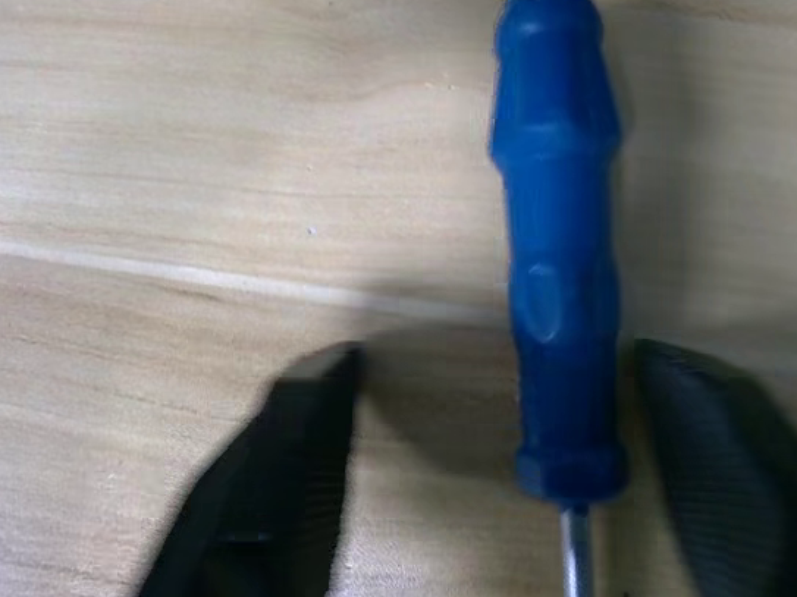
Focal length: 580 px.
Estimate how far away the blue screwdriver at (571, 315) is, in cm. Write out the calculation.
Actual size ≈ 1.7 cm
Edges: (512, 317), (619, 315)
Apparent size = √((619 - 512)² + (317 - 315)²) = 107 px
Distance = focal length × actual size / apparent size = 580 × 1.7 / 107 = 9.2 cm
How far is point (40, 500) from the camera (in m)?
0.108
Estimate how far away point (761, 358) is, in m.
0.099
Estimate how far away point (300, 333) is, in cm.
10.8
